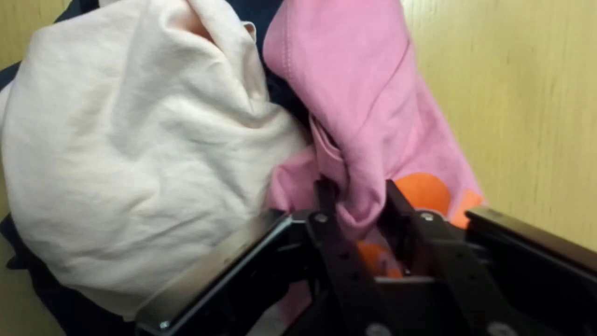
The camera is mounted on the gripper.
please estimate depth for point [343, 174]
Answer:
15.6 cm
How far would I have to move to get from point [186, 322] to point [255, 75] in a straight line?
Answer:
13.3 cm
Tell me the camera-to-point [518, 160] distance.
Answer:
29.0 cm
